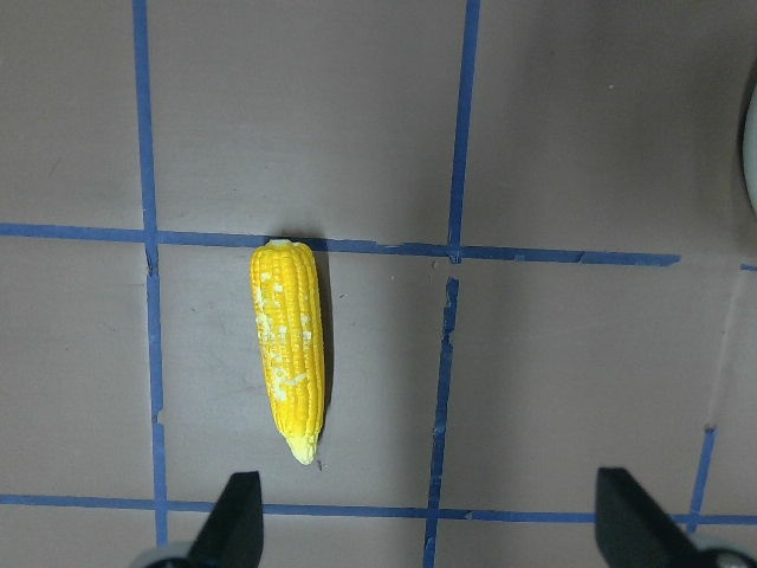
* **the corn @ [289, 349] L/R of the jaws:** Left
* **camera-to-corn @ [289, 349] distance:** 41 centimetres
